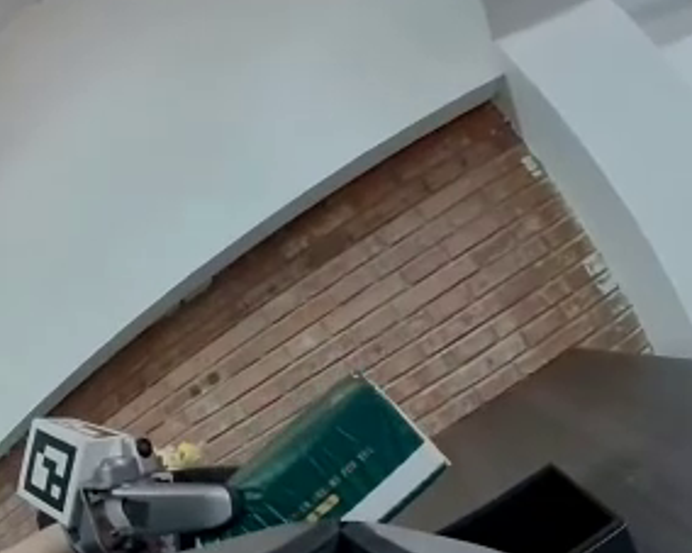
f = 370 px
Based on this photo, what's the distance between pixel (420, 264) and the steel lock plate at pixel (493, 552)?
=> no steel lock plate in view
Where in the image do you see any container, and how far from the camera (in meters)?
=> (549, 520), 0.222 m
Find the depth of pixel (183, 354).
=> 0.790 m
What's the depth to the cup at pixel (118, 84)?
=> no cup in view
